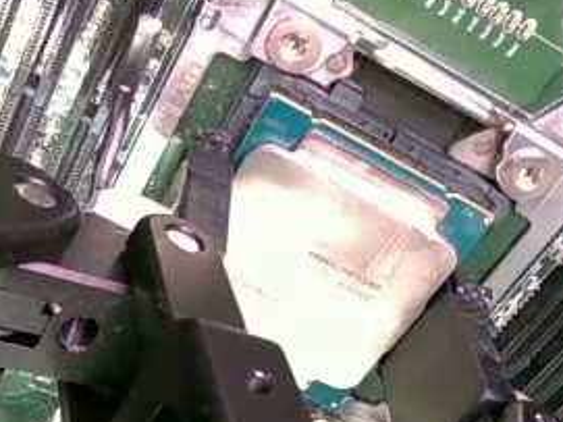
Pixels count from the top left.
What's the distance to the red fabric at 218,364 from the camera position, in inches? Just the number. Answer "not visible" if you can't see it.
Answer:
not visible
What's the distance to the cpu at 325,246 from the camera position, in inches? Just the number. Answer "not visible" if you can't see it.
Answer:
5.7
